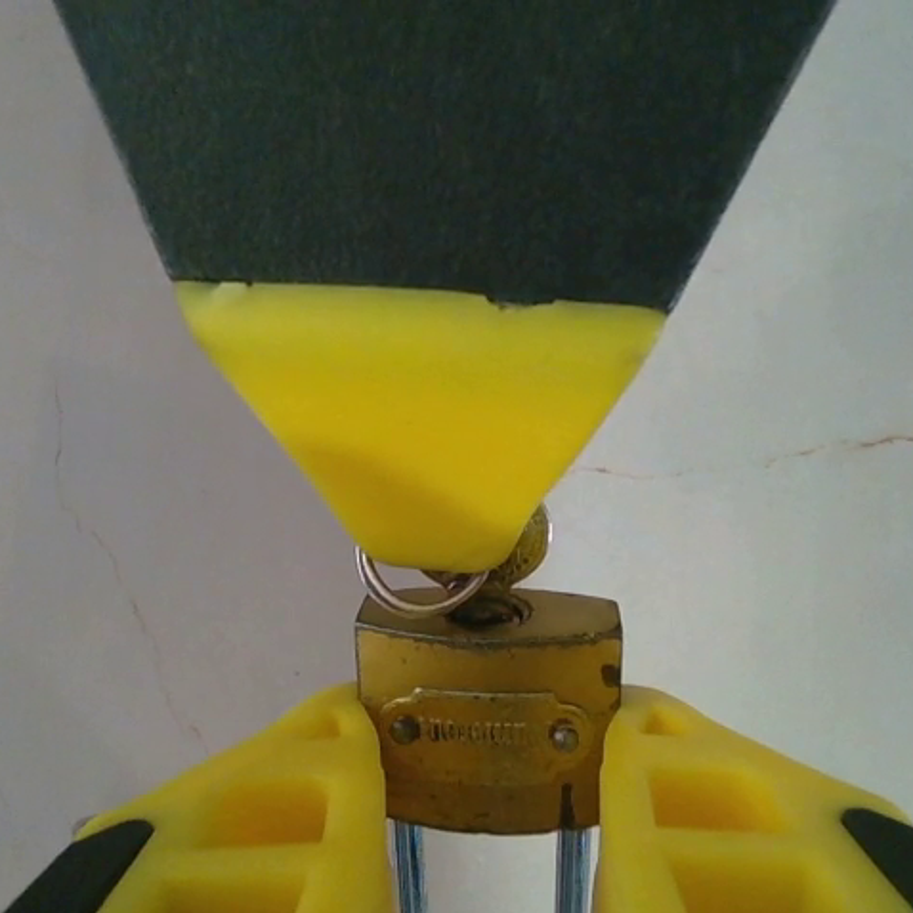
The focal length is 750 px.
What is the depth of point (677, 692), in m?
0.206
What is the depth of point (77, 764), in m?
0.318
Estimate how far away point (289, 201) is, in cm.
4.9
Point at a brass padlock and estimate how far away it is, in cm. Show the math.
Location: (489, 705)
Edge pixels: (369, 712), (615, 712)
Size in pixels = 615 - 369 = 246 px
True size: about 2.7 cm
Distance = focal length * true size / size in pixels = 750 * 2.7 / 246 = 8.2 cm
